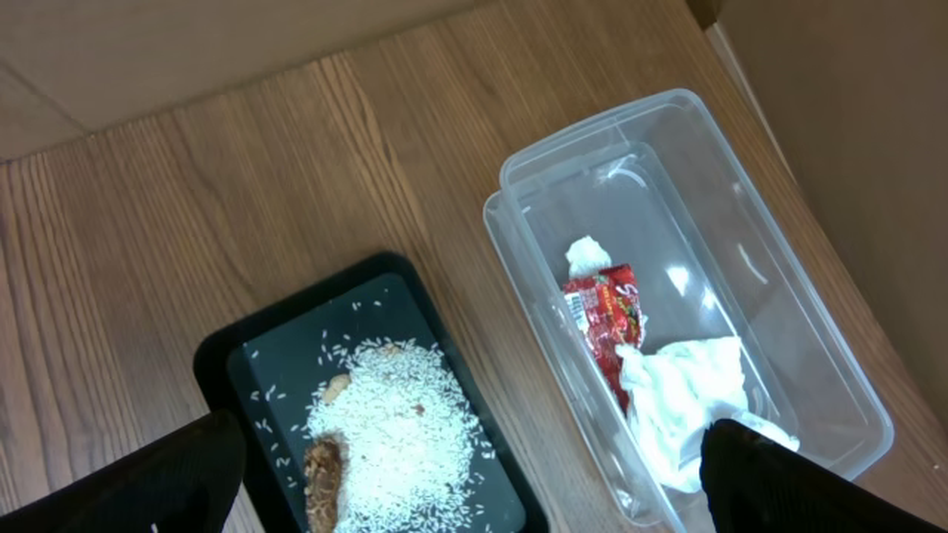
> Does the black tray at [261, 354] lie left or right of the jaws?
A. right
B. left
B
